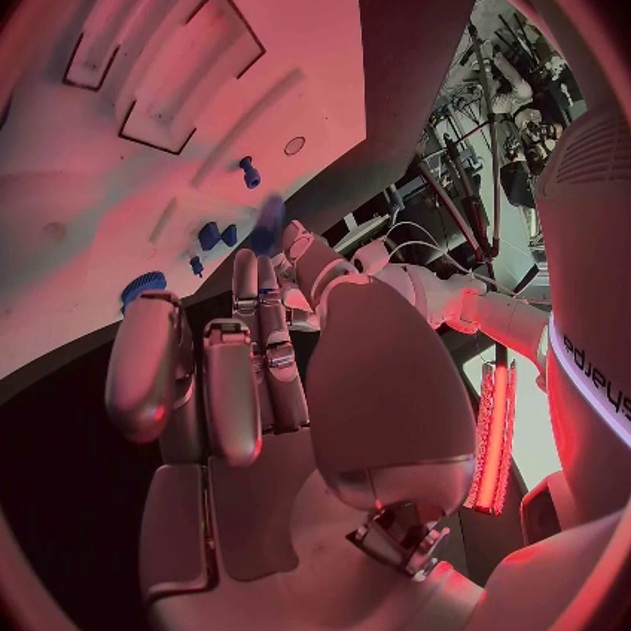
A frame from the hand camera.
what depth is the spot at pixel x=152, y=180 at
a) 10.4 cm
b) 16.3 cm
a
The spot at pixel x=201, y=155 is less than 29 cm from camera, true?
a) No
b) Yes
b
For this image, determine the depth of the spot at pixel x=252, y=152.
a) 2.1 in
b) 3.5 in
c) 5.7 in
c
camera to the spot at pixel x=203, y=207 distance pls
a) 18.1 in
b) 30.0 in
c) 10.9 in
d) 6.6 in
d
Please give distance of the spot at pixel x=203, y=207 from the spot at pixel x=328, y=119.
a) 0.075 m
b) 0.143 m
b
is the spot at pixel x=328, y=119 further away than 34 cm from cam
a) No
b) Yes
a
